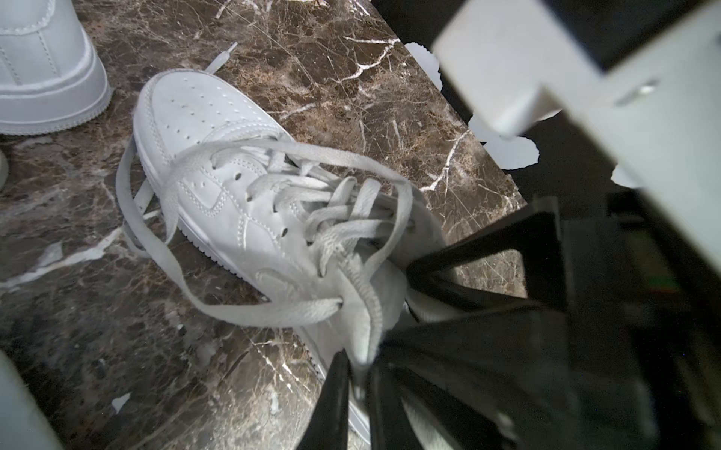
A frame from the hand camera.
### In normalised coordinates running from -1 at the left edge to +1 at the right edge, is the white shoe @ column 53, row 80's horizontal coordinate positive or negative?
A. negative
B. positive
A

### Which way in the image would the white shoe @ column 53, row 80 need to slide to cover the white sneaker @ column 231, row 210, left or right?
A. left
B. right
B

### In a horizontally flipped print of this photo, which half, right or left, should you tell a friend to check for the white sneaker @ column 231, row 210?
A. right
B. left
A

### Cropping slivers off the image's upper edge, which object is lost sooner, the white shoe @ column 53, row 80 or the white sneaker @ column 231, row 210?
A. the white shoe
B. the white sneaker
A

